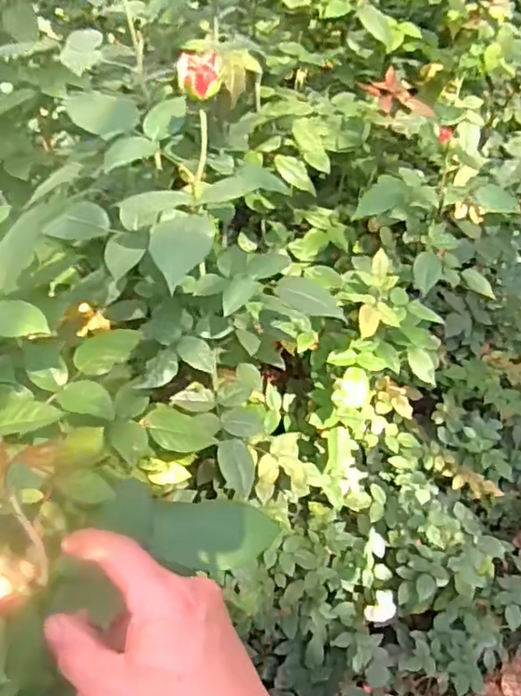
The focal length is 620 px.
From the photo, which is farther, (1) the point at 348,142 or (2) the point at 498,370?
(2) the point at 498,370

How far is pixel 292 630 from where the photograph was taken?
1013 millimetres

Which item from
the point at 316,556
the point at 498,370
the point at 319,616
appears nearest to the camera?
the point at 316,556

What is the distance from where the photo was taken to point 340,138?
37.09 inches

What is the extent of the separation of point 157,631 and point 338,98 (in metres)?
0.991

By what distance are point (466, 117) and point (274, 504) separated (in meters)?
0.817

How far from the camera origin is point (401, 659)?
3.432 ft

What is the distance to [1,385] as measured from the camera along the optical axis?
545 mm

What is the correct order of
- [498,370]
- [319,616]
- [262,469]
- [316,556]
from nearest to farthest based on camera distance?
1. [262,469]
2. [316,556]
3. [319,616]
4. [498,370]

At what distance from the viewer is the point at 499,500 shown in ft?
4.353

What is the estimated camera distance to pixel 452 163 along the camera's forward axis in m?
1.241

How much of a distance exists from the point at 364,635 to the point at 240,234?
71.3 centimetres

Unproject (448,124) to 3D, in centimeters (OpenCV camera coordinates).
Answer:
(35.9, -41.9, 119.4)

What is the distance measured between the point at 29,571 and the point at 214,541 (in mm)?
101

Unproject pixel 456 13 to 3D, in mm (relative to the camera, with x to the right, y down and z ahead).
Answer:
(326, -548, 1060)

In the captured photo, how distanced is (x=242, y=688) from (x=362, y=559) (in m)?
0.771

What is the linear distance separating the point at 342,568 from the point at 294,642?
160 mm

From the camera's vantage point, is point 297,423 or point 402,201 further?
point 297,423

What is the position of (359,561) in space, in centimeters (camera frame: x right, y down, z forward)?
(16.7, 35.8, 99.4)

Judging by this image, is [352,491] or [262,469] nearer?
[262,469]

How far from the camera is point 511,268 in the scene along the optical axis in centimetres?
130.5

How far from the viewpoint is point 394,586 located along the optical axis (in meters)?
1.016

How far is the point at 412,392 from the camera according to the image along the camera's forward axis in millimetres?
1250
